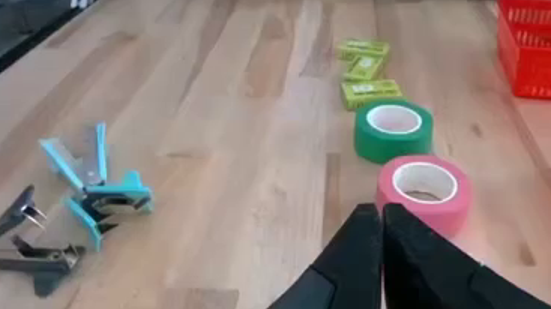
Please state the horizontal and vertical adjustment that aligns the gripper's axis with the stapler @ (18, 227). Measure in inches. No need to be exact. The in-plane displacement from the gripper axis to the stapler @ (18, 227) amounts to 8 in left and 3 in down.
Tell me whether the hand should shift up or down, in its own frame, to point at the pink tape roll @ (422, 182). In the tool frame, pointing straight at the pink tape roll @ (422, 182) requires the gripper to move down.
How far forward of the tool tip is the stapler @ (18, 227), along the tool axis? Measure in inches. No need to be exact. 6 in forward.
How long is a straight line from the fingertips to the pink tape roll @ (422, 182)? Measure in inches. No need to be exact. The fingertips are 9 in from the pink tape roll @ (422, 182).
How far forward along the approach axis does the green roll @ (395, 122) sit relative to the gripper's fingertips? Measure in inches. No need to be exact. 11 in or so.
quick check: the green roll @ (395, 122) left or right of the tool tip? right
